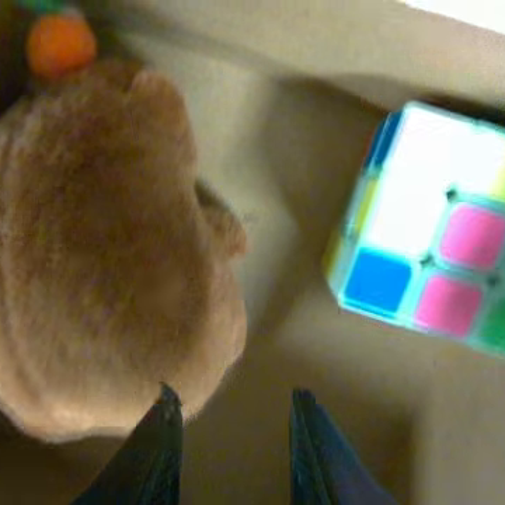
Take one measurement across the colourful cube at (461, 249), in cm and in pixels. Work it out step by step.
Physical span ≈ 5.8 cm
Edges: (436, 335), (499, 127)
Span in the image = sqrt((499 - 436)^2 + (335 - 127)^2) = 217 px
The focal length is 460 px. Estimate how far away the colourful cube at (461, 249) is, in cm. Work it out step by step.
Depth = focal length * physical span / span in the image = 460 * 5.8 / 217 = 12.3 cm
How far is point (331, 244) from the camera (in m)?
0.17
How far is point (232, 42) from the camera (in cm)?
14.6
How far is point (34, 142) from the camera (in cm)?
11.0
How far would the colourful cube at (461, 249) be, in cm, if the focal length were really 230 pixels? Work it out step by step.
Depth = focal length * physical span / span in the image = 230 * 5.8 / 217 = 6.1 cm
